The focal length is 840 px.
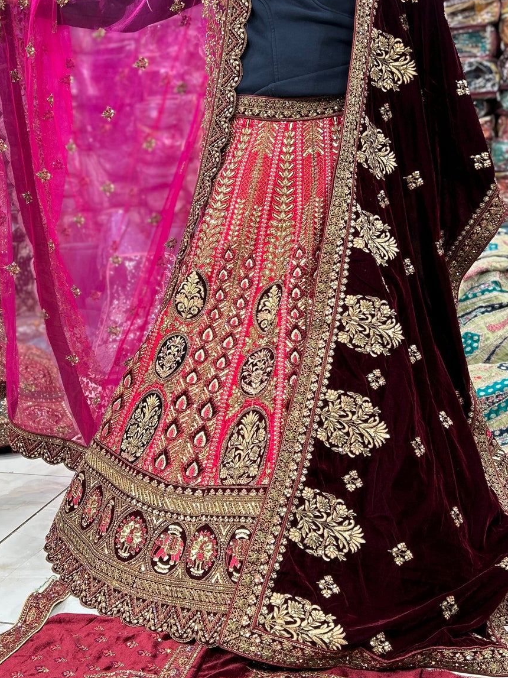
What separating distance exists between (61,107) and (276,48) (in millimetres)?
618

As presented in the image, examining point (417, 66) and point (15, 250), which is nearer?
point (417, 66)

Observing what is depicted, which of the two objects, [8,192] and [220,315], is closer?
[220,315]

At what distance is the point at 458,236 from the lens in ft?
5.71

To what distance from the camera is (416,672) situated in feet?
4.33

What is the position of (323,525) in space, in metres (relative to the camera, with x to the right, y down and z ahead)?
(0.11, 0.30, 1.37)

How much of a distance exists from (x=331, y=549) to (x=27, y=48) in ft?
4.19

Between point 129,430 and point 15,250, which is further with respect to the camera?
point 15,250

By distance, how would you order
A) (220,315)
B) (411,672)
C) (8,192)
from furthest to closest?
(8,192), (220,315), (411,672)

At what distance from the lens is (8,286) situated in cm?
191

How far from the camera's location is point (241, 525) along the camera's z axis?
1399 mm

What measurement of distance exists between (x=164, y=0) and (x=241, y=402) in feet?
2.84

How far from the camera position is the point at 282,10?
1.55m

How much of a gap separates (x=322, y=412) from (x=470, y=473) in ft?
1.04

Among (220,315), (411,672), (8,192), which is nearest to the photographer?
(411,672)

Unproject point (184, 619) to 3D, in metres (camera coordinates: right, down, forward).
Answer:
(-0.12, 0.46, 1.38)

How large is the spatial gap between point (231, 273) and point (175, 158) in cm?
49

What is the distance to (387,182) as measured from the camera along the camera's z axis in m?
1.56

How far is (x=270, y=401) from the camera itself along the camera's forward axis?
4.81ft

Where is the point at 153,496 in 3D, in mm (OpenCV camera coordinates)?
(-181, 283, 1505)

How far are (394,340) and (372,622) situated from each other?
47 cm

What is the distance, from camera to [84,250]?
1.96 m

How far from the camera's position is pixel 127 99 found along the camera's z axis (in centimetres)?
195
